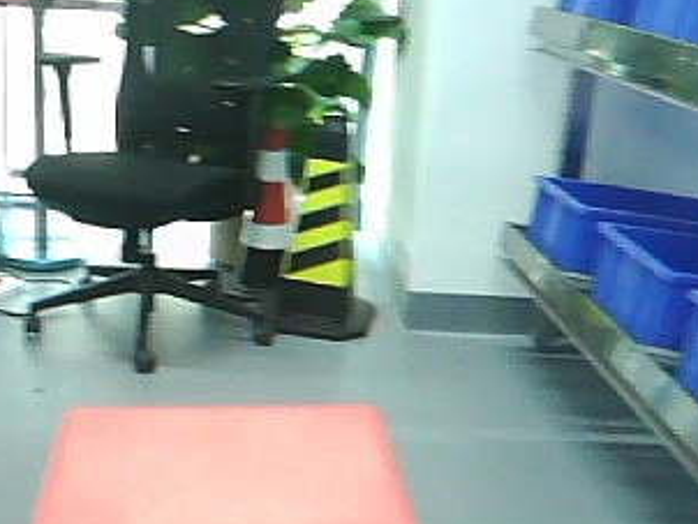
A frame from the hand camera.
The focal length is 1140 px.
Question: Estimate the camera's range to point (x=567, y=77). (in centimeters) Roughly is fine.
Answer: I'd estimate 311 cm.

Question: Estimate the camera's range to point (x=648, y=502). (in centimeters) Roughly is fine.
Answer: I'd estimate 243 cm.

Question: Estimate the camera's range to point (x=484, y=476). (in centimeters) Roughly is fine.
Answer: I'd estimate 247 cm.

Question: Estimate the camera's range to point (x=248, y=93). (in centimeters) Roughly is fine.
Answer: I'd estimate 292 cm.

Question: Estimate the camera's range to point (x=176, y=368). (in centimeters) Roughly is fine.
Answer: I'd estimate 293 cm.

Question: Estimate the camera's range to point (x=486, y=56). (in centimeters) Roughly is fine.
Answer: I'd estimate 311 cm.

